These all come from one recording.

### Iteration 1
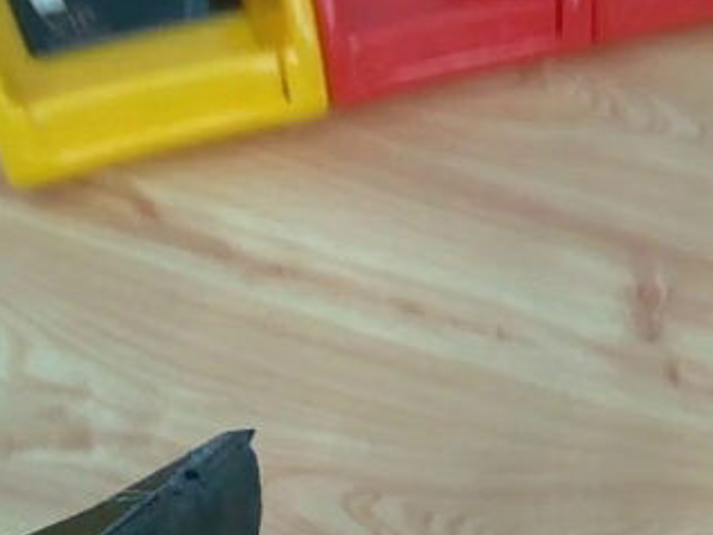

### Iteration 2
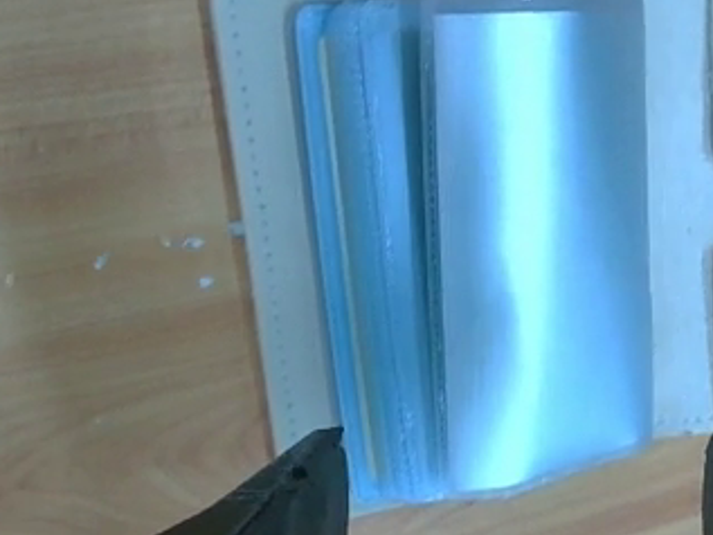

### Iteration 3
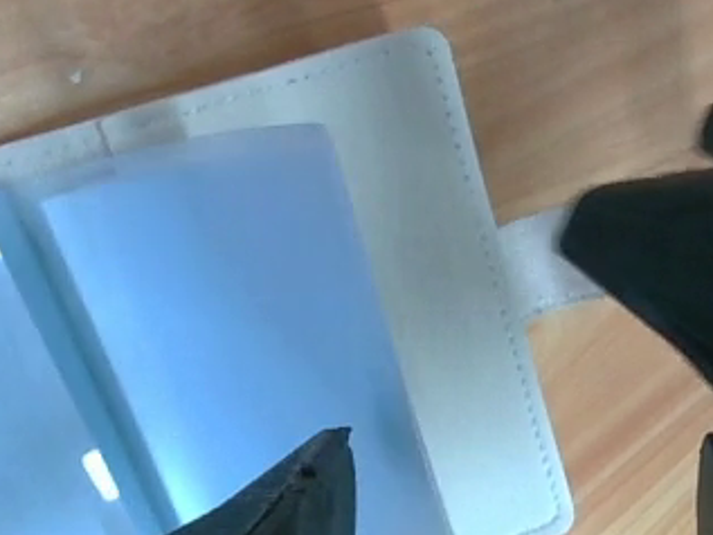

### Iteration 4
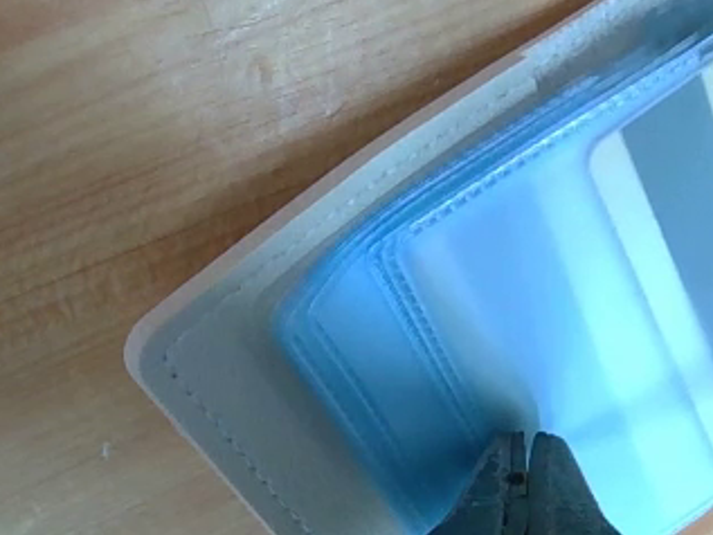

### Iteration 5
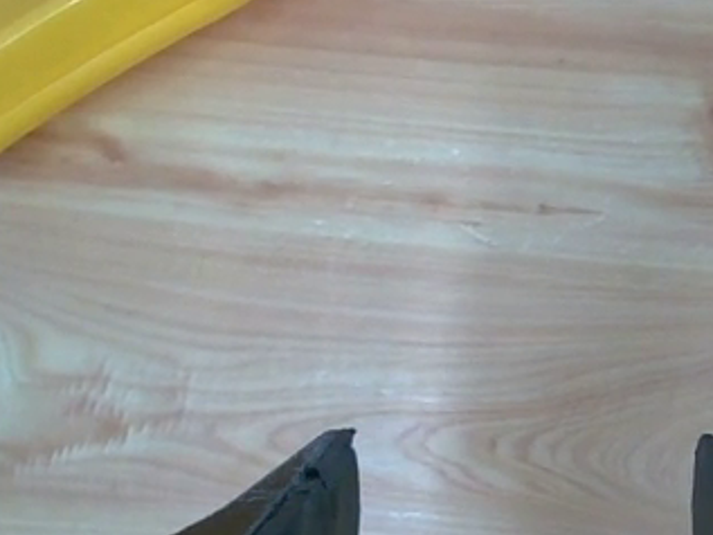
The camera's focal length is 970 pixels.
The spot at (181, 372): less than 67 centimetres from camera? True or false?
True
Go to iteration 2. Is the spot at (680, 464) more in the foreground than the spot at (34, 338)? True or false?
False
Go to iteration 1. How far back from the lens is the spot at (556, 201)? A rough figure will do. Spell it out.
Forty-two centimetres
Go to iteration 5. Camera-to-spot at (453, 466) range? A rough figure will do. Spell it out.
Thirty-two centimetres
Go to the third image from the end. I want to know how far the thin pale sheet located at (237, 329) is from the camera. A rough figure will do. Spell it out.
Sixteen centimetres
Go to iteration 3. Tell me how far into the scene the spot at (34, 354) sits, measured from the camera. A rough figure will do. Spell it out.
Seventeen centimetres
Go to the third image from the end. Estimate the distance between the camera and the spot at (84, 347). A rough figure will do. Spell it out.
Seventeen centimetres
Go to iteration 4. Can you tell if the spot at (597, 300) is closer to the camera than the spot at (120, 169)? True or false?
False
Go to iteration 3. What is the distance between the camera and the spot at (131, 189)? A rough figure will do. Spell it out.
Sixteen centimetres
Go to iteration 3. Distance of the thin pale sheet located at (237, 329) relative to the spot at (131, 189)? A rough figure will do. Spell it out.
Three centimetres
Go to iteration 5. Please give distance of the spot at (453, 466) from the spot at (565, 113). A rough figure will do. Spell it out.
Thirteen centimetres
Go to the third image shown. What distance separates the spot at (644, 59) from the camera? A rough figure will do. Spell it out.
Twenty-four centimetres
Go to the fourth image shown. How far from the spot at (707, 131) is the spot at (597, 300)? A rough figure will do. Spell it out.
Three centimetres
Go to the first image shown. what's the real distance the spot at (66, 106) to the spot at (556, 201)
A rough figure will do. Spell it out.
Twenty centimetres
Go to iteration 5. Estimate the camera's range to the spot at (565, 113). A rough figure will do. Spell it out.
Thirty-three centimetres
